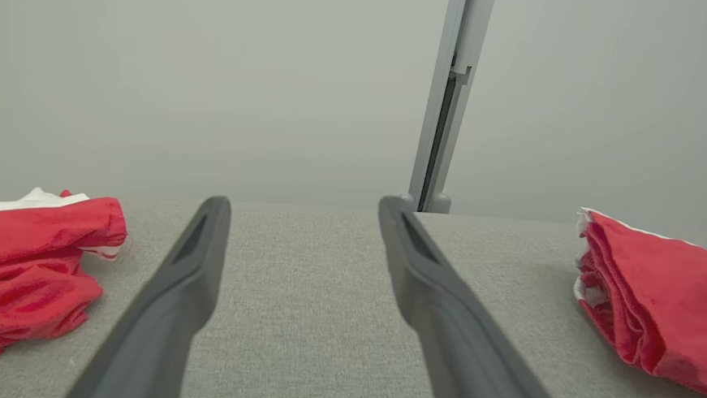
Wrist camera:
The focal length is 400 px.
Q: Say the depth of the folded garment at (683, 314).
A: 11.2 in
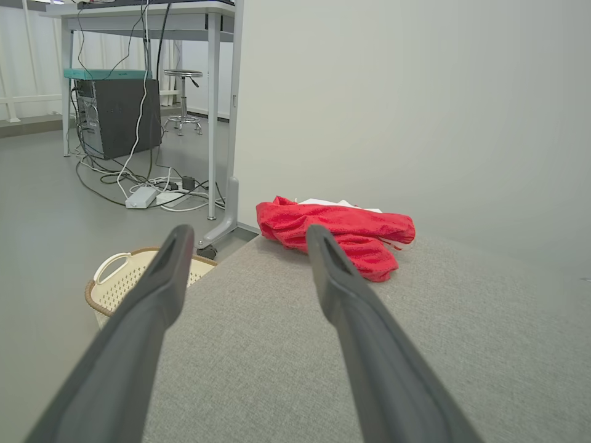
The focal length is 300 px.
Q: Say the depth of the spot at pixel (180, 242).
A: 3.6 in
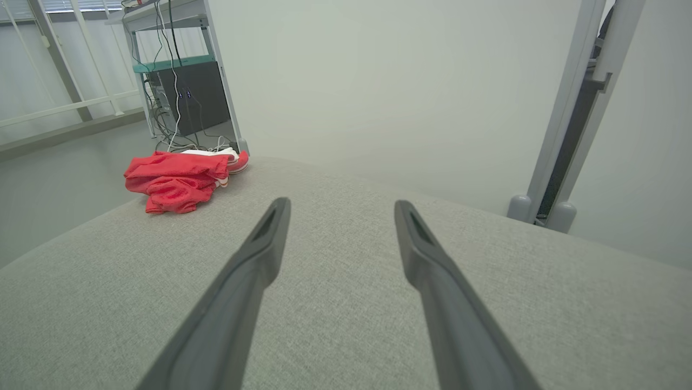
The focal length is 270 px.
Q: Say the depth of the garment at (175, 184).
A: 14.4 in
